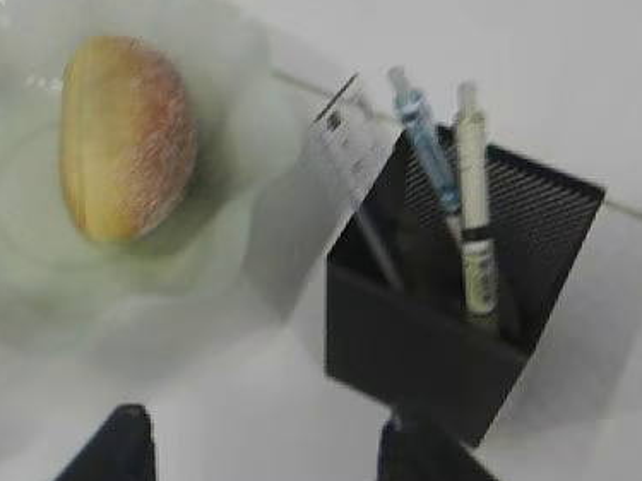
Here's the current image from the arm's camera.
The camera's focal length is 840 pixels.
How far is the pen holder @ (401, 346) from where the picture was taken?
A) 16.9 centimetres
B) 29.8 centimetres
B
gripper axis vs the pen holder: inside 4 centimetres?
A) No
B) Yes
A
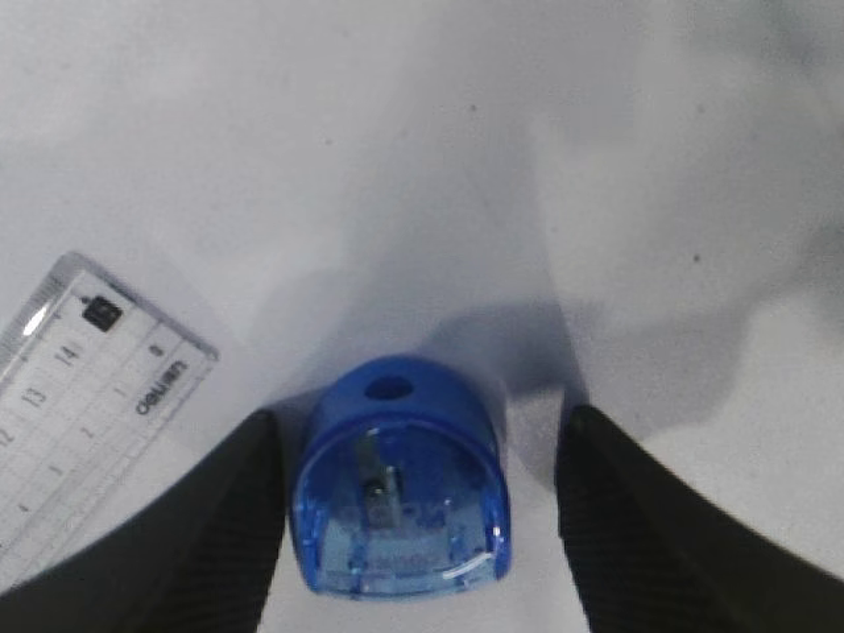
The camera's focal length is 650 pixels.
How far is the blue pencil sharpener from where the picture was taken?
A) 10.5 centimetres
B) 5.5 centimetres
A
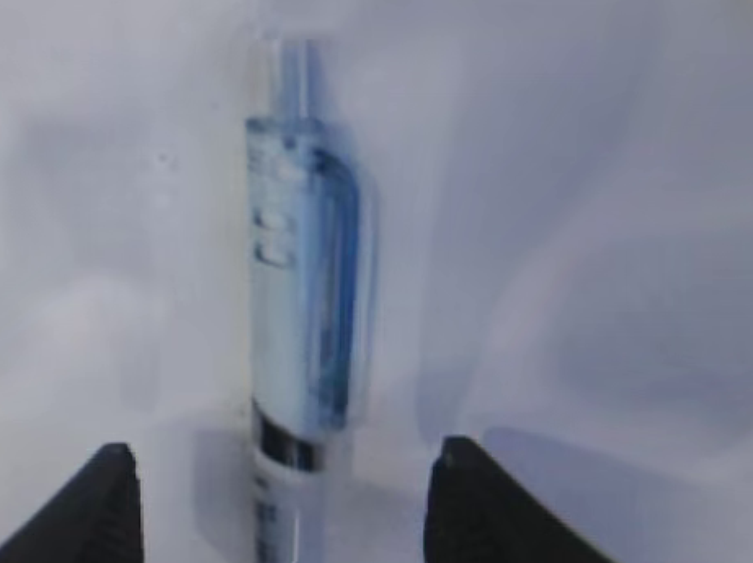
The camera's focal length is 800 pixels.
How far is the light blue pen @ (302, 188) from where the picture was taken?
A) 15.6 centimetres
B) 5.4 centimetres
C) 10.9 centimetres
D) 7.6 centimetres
C
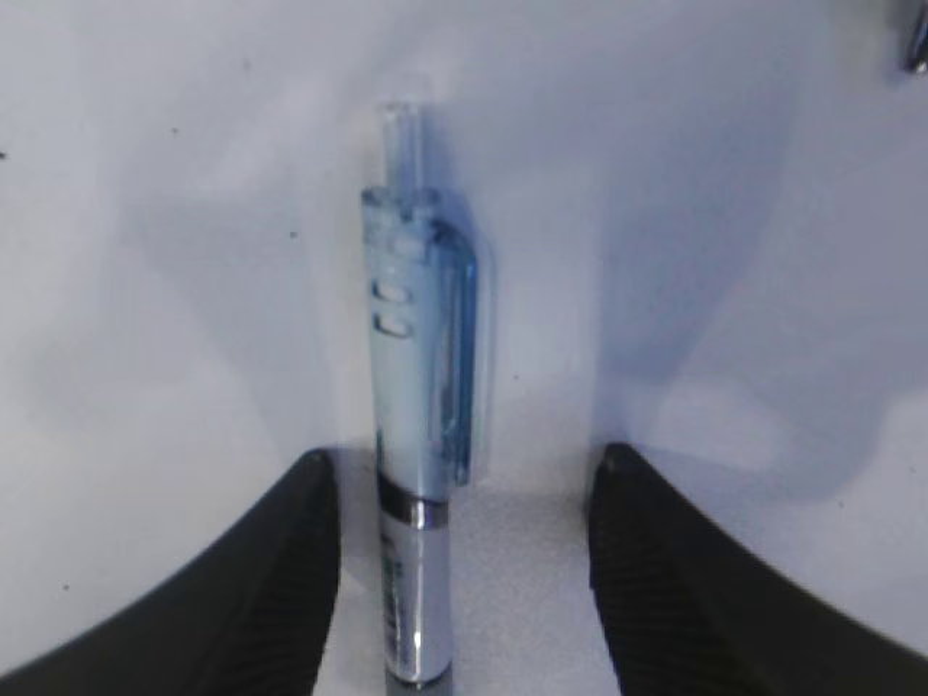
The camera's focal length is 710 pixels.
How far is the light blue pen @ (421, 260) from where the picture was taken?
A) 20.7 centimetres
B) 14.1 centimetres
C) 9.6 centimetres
C
